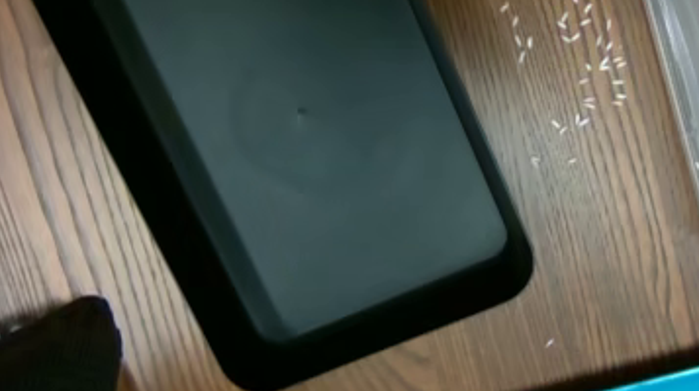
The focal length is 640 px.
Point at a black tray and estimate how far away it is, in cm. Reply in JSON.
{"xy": [230, 2], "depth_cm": 36.4}
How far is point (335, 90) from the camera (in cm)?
37.1
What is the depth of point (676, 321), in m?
0.390
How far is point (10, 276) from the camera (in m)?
0.394
